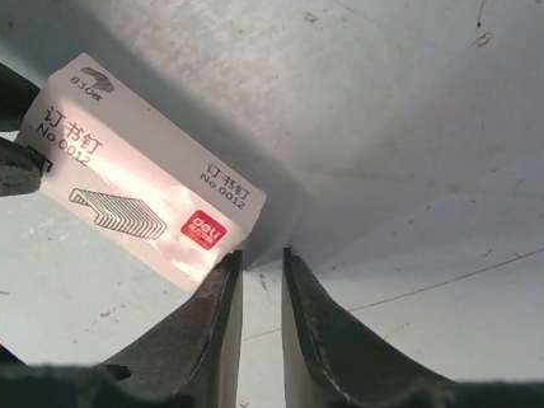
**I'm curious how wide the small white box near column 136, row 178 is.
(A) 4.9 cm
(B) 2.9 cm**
(B) 2.9 cm

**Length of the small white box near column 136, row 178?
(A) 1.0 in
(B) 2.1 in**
(B) 2.1 in

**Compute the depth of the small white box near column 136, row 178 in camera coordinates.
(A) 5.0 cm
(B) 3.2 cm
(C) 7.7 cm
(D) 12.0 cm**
(D) 12.0 cm

